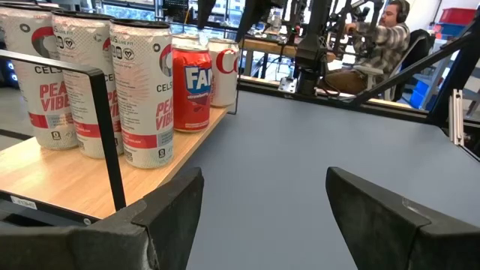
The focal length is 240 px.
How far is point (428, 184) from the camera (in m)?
0.43
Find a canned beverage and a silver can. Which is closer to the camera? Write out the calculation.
Canned beverage: pixel (192, 62), depth ~ 31.8 cm
Silver can: pixel (222, 47), depth ~ 43.5 cm
Comparison: 31.8 < 43.5
Closer to the camera: canned beverage
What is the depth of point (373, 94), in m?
0.70
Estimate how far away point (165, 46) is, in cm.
24.3
